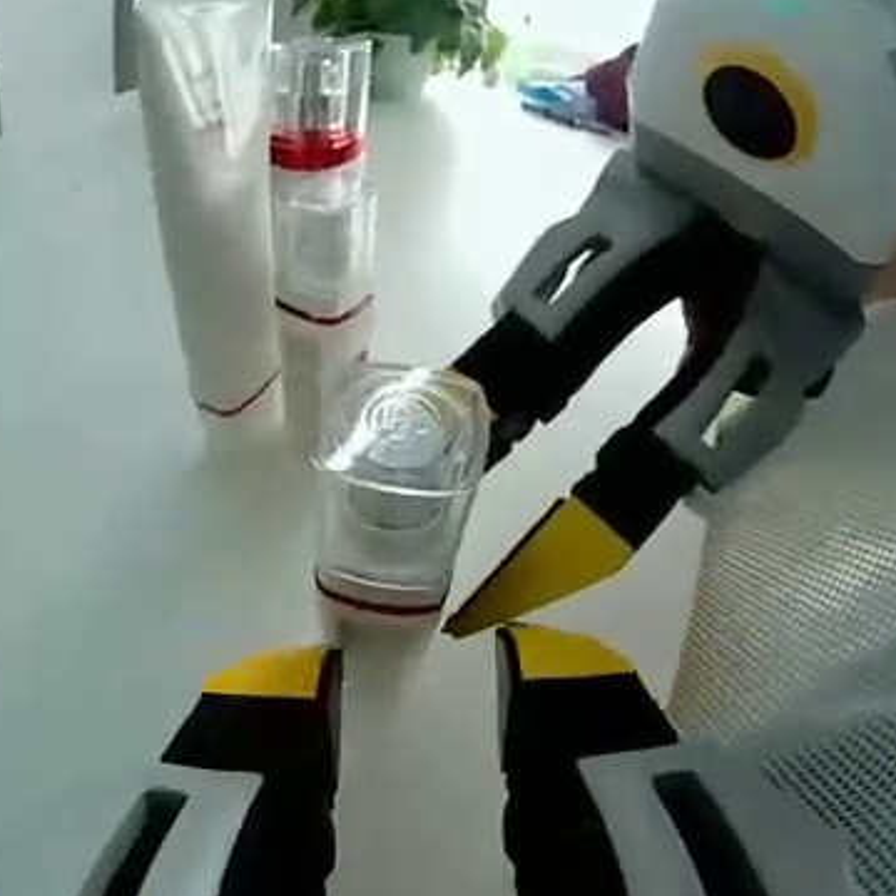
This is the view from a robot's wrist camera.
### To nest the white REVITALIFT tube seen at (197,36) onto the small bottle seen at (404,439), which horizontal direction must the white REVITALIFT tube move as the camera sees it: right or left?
right

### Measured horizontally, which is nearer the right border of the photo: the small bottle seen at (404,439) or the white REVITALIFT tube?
the small bottle

